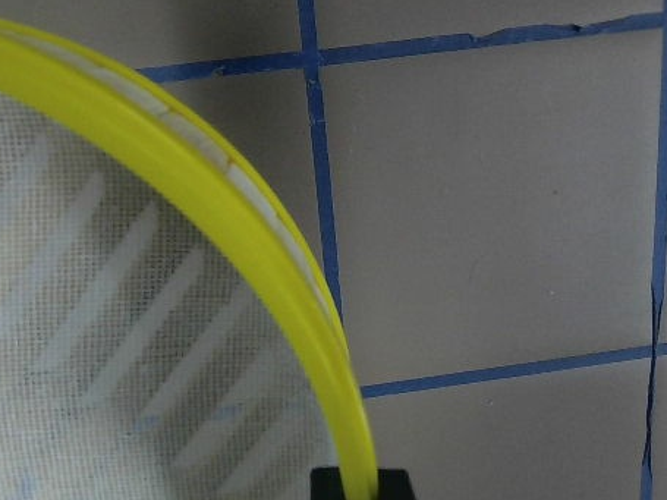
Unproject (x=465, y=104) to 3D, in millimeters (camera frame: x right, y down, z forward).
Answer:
(86, -95, 451)

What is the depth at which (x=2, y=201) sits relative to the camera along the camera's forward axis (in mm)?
166

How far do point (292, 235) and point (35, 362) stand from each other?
82 millimetres

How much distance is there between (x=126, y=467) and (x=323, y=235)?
11.27 inches

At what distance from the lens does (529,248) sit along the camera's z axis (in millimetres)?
483

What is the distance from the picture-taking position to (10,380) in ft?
0.602

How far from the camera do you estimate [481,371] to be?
0.505 m

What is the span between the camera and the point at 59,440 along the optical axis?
7.42 inches

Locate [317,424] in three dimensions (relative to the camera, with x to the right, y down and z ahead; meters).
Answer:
(-0.004, 0.045, 0.173)

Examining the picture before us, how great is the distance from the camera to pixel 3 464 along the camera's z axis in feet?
0.621

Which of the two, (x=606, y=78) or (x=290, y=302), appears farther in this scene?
(x=606, y=78)

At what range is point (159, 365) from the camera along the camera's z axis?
0.592 ft

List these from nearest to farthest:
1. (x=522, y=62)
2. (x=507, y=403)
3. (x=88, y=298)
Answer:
(x=88, y=298), (x=522, y=62), (x=507, y=403)

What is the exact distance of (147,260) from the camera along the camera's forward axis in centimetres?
16.9

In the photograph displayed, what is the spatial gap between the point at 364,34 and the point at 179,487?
1.055 feet

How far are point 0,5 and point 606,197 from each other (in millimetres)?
408

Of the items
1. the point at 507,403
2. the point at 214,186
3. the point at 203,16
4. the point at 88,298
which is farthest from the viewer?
the point at 507,403

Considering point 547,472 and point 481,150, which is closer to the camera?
point 481,150

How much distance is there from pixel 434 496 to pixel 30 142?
45.5cm

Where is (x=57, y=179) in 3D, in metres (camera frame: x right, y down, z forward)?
(-0.066, -0.017, 0.163)

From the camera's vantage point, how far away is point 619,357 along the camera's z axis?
51.6 cm

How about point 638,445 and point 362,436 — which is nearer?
point 362,436
